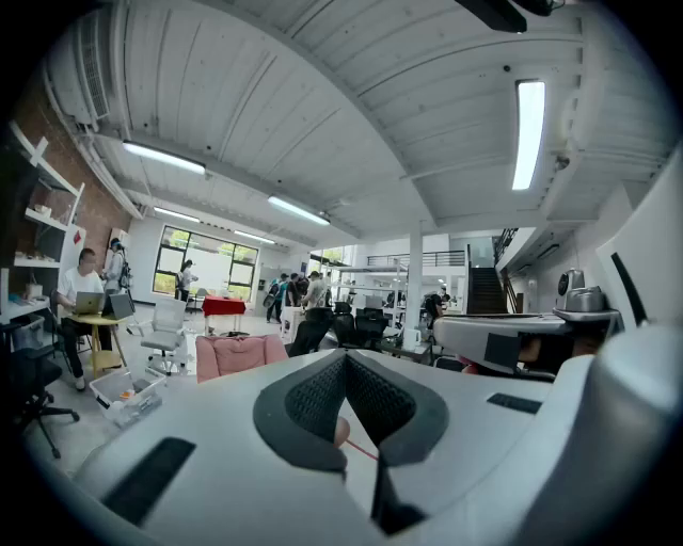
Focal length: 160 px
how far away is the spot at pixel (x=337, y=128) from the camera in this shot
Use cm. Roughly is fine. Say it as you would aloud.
One hundred thirty-one centimetres
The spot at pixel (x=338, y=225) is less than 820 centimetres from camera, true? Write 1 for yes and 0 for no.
1
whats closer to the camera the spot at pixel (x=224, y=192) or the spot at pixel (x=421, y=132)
The spot at pixel (x=421, y=132)
